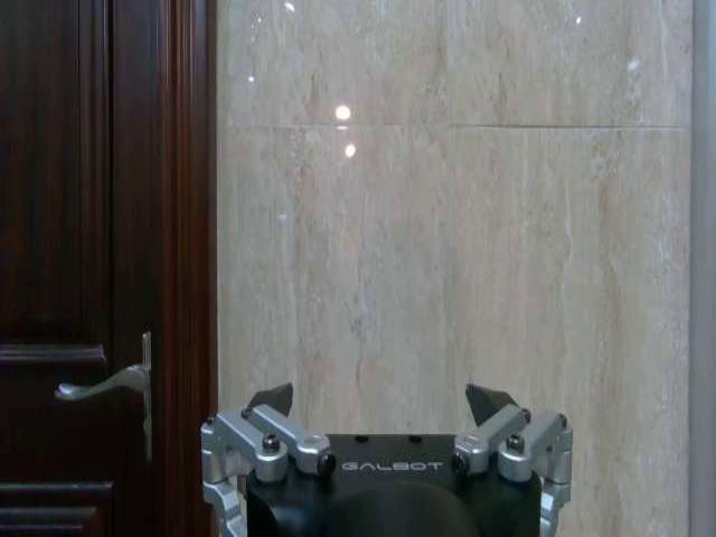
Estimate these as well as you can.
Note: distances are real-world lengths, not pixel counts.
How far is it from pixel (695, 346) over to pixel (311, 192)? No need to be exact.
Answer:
Roughly 0.42 metres
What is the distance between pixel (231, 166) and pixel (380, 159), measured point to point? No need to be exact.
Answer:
Roughly 0.16 metres
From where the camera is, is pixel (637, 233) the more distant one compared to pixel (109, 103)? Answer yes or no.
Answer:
No
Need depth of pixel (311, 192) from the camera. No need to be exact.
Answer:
Roughly 0.38 metres
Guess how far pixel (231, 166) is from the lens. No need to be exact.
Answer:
Roughly 0.39 metres
